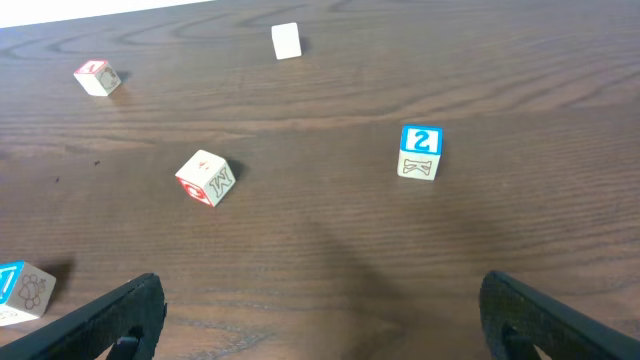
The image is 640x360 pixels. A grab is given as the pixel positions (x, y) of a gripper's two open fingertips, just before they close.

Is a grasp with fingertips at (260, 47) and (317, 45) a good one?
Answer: Yes

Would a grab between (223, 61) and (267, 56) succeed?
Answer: No

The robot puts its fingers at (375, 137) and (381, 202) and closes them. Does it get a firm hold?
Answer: No

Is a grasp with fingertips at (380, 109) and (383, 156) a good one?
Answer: No

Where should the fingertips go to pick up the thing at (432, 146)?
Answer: [[386, 156], [451, 164]]

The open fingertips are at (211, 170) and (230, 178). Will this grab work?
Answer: No

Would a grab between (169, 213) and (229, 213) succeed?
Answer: No

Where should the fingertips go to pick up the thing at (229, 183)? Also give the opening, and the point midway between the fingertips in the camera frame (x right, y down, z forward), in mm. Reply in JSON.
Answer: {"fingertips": [[173, 215], [226, 152]], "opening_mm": 73, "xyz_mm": [-99, 3, 278]}

